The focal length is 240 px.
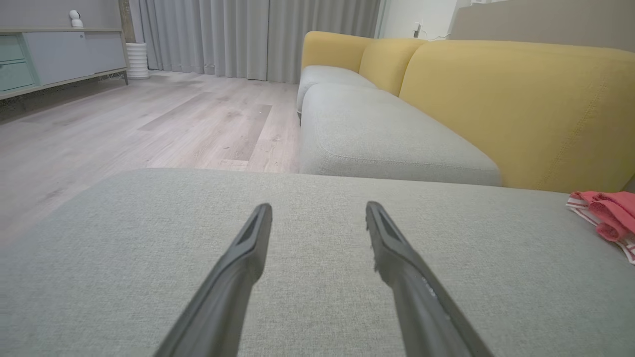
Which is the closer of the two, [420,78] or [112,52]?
[420,78]

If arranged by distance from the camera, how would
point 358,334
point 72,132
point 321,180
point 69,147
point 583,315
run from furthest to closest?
1. point 72,132
2. point 69,147
3. point 321,180
4. point 583,315
5. point 358,334

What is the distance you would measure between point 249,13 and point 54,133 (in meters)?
2.75

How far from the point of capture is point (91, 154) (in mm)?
1136

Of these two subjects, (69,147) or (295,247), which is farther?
(69,147)

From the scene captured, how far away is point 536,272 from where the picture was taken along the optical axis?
0.867 ft

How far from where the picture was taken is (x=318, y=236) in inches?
11.16

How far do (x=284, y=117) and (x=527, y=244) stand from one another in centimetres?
192.0

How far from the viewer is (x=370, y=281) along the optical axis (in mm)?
235

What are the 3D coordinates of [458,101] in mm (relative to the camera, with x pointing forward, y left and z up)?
(976, -576, 357)

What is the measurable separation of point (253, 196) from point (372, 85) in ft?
5.60

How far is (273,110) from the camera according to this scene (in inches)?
85.55

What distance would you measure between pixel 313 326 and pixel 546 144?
77.3 centimetres

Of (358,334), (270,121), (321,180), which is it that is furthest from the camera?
(270,121)

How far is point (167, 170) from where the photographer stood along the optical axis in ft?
1.38

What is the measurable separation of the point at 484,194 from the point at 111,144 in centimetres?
163.4

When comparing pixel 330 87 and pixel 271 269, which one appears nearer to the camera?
pixel 271 269

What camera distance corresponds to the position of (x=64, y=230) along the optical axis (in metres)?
0.27

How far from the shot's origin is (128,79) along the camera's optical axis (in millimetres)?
2601

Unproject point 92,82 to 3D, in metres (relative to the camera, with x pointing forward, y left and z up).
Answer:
(2.352, 2.287, 1.090)

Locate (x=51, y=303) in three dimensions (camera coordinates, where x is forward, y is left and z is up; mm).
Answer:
(190, 225, -97)

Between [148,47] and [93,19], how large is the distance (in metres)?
1.03

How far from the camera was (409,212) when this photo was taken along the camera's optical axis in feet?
1.12
